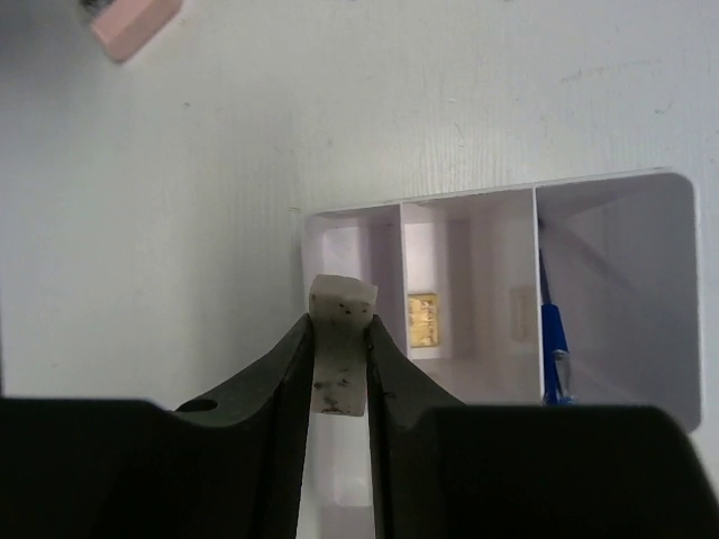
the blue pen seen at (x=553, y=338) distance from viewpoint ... 18.8 centimeters
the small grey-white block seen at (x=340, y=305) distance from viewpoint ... 13.5 centimeters
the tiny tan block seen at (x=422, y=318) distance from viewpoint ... 27.4 centimeters
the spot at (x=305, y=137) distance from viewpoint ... 28.4 centimeters
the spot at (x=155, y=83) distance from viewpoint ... 28.4 centimeters
